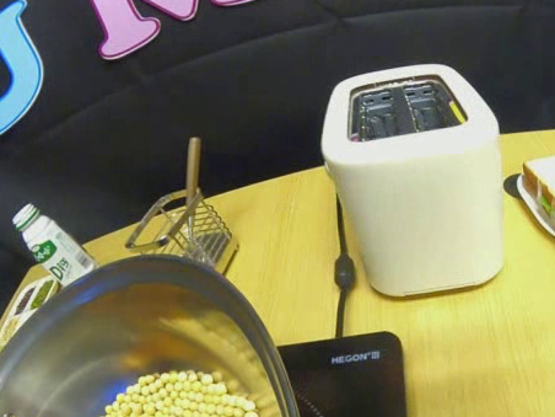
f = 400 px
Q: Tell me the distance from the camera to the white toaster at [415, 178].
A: 24.6 cm.
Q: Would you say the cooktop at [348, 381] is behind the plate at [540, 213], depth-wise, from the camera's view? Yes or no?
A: No.
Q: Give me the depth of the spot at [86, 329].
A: 22.8 cm.
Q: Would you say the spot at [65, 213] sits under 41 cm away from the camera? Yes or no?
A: No.
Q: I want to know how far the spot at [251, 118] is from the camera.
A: 74.9 cm.
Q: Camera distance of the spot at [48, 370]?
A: 22.3 cm.
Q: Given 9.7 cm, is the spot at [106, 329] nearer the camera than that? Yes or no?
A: No.
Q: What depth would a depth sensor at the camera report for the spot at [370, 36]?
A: 63.9 cm.
